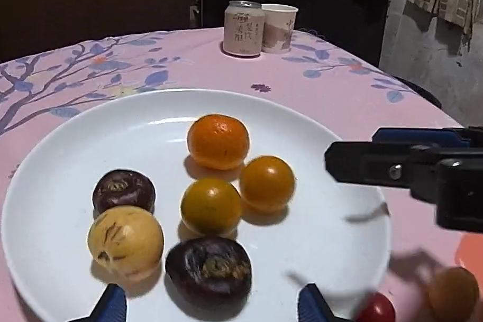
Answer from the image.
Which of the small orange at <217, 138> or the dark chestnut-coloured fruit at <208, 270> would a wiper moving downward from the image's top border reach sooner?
the small orange
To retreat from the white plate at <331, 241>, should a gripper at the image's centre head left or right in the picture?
left
